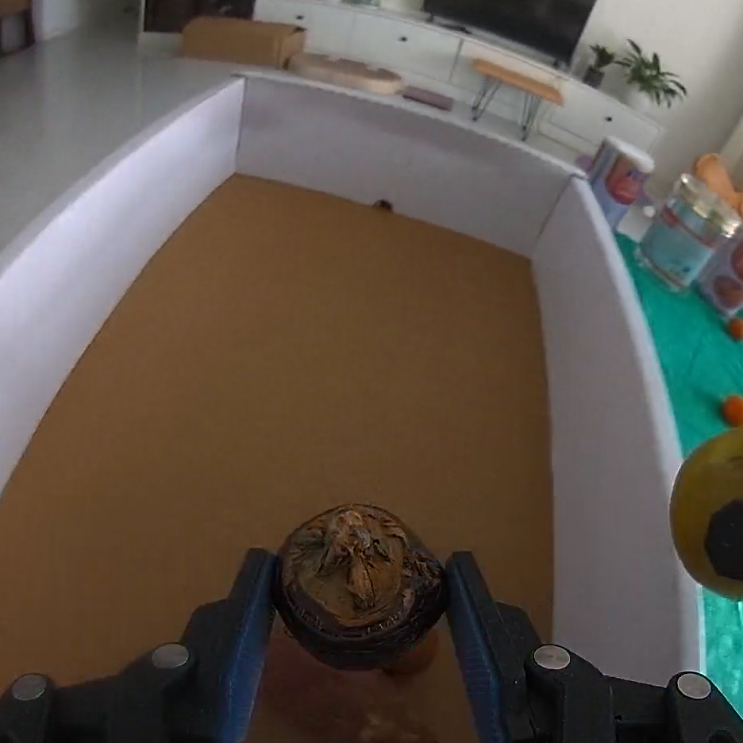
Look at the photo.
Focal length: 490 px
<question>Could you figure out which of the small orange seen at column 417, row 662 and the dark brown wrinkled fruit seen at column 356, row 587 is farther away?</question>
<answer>small orange</answer>
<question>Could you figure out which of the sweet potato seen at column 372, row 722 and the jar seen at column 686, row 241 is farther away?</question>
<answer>jar</answer>
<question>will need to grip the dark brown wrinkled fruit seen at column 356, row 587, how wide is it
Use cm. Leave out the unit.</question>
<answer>3.6</answer>
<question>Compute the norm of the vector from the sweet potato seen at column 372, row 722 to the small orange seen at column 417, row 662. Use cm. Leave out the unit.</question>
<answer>3.8</answer>
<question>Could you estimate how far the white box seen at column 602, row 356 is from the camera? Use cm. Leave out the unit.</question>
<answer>24.4</answer>
